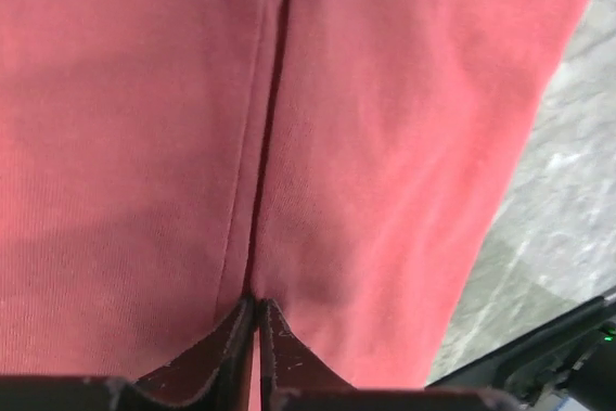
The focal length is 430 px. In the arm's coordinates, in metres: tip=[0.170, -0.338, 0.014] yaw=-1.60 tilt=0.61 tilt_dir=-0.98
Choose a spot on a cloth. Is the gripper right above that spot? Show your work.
Cloth: pixel (148, 158)
Spot straight below the gripper: (256, 306)
Gap right in the picture ≈ -0.030 m
Gap up in the picture ≈ 0.057 m
Picture right, in the arm's axes = (cos(yaw), sin(yaw)) = (cos(-1.60), sin(-1.60)) = (-0.029, -1.000)
Picture up, in the arm's axes = (-sin(yaw), cos(yaw)) = (1.000, -0.029)
Move = gap right * picture right + gap up * picture up = -0.030 * (-0.029, -1.000) + 0.057 * (1.000, -0.029) = (0.058, 0.028) m
New position = tip + move = (0.170, -0.338) + (0.058, 0.028) = (0.228, -0.310) m
Length of the move = sqrt(0.058^2 + 0.028^2) = 0.064 m
Lined up (within 0.02 m)? 0.064 >= 0.02, so no
